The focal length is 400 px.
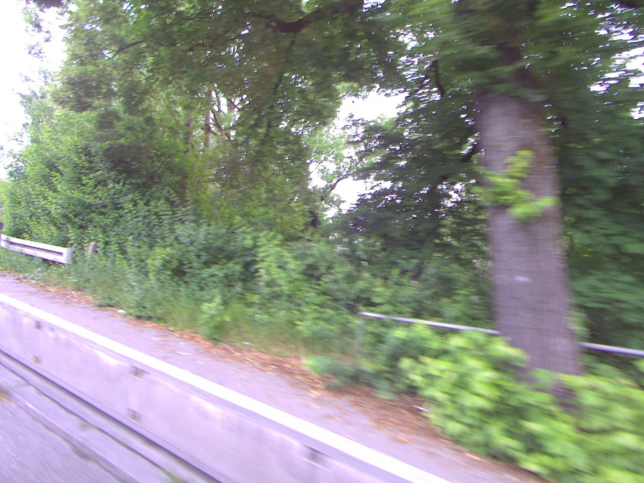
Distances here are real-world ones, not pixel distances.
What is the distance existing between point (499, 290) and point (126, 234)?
7.23 m

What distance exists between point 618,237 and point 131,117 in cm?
880

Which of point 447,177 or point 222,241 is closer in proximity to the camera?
point 447,177

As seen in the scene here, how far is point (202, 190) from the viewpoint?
11189 mm

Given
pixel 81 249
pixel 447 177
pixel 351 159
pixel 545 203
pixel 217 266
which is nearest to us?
pixel 545 203

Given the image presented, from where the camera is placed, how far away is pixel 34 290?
7.60 m

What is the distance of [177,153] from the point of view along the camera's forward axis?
995cm

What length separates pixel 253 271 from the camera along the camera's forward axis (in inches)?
256

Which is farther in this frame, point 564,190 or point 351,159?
point 351,159

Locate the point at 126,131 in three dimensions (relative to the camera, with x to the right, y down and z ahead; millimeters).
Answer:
(-3996, -2161, 8476)

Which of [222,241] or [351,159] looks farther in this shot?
[222,241]

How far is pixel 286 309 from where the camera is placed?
5491 mm

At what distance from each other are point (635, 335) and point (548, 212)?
2.11 meters

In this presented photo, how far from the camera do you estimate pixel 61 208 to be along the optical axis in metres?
9.23

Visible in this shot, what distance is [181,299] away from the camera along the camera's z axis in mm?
6171

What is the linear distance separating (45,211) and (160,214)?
4.14 meters

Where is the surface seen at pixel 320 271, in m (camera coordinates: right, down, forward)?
(-0.01, 0.40, 5.46)

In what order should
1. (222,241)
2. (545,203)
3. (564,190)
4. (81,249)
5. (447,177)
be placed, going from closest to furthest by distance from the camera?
1. (545,203)
2. (564,190)
3. (447,177)
4. (222,241)
5. (81,249)

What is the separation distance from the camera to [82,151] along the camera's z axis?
360 inches

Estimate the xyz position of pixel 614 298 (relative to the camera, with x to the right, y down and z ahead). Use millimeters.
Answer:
(2870, 541, 3727)

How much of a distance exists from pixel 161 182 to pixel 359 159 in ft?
16.6

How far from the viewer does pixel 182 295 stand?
19.9ft

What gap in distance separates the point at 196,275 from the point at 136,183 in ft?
11.4
